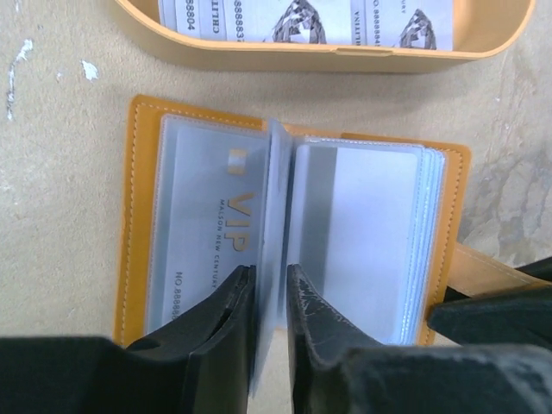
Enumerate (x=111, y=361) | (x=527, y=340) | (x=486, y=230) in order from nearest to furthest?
(x=111, y=361), (x=527, y=340), (x=486, y=230)

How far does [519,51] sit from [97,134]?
9.63 inches

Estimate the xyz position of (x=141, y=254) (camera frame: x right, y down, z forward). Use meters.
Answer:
(-0.051, 0.018, 0.142)

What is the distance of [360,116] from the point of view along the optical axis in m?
0.192

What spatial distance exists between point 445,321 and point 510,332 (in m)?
0.025

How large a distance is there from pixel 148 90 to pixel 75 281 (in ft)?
0.280

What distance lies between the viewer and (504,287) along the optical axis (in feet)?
0.503

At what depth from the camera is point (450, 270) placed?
0.168 m

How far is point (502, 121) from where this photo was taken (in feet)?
0.742

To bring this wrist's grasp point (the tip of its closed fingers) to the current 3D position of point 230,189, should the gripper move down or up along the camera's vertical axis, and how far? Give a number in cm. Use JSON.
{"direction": "up", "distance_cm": 3.3}

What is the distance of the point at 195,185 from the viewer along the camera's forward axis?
140mm

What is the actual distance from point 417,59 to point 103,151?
0.136m

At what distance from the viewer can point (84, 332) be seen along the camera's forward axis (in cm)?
16.1

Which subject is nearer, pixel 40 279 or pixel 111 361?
pixel 111 361

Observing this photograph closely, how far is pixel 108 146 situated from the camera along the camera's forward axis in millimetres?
154

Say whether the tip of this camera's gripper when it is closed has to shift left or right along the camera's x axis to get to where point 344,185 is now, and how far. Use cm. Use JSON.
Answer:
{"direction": "right", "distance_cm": 2.8}

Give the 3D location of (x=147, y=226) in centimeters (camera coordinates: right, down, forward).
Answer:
(-4.8, 0.7, 14.0)

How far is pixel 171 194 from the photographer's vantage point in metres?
0.139

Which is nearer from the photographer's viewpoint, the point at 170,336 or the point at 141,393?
the point at 141,393

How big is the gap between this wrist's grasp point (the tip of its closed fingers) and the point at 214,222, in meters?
0.030

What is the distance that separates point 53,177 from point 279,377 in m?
0.145

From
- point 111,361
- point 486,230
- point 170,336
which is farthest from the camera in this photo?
point 486,230

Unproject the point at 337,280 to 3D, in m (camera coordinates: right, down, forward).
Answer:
(0.025, 0.029, 0.146)

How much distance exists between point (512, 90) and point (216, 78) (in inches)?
7.31

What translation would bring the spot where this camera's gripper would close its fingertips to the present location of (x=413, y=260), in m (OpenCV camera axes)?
(0.058, -0.005, 0.002)

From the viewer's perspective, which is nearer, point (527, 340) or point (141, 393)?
point (141, 393)

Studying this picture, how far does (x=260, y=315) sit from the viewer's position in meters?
0.129
